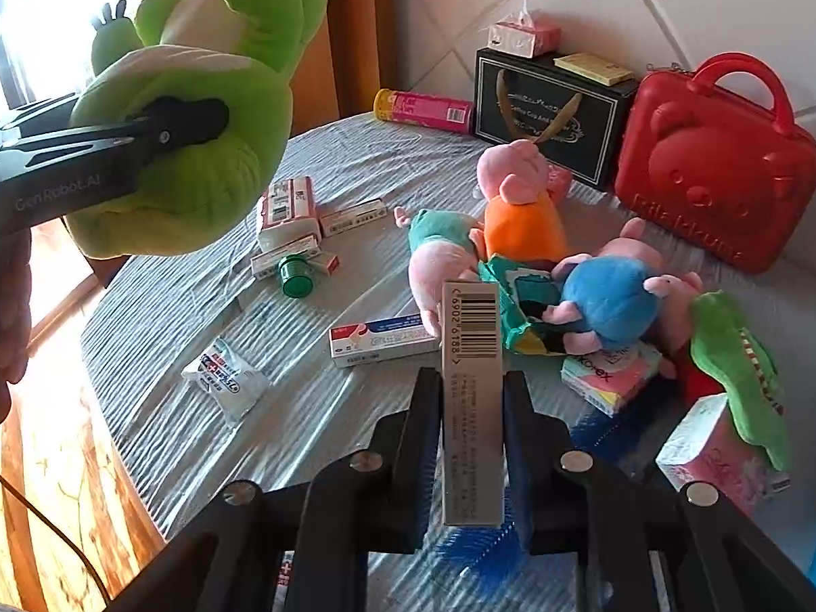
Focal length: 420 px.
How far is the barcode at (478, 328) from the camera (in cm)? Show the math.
Actual size ~ 1.8 cm
Opposite edges: (478, 294), (478, 357)
Apparent size = 357 - 294 = 63 px
Distance = focal length * actual size / apparent size = 420 * 1.8 / 63 = 12.0 cm
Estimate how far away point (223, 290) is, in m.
0.515
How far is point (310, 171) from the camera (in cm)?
70.9
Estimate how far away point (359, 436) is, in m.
0.391
